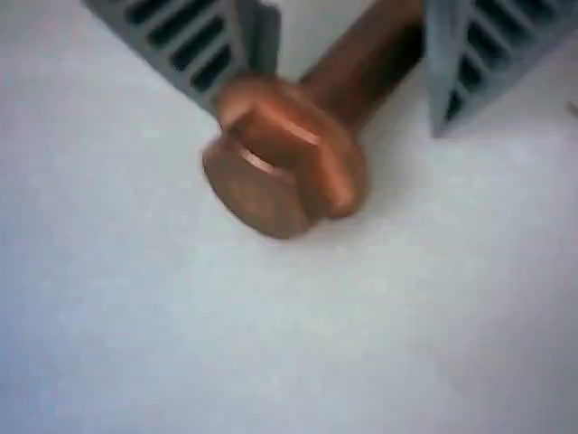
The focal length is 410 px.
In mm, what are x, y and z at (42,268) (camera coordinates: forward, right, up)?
(152, -91, -19)

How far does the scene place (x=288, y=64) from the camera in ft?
0.417

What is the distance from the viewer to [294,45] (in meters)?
0.125

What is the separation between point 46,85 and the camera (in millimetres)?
125

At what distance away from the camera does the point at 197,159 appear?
0.456 feet

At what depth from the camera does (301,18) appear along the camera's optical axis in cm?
12.1

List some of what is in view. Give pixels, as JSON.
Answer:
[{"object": "copper bolt", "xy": [290, 158]}]

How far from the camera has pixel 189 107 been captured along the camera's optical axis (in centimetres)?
13.1

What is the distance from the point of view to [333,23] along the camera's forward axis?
0.123m

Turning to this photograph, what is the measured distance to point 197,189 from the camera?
0.470ft
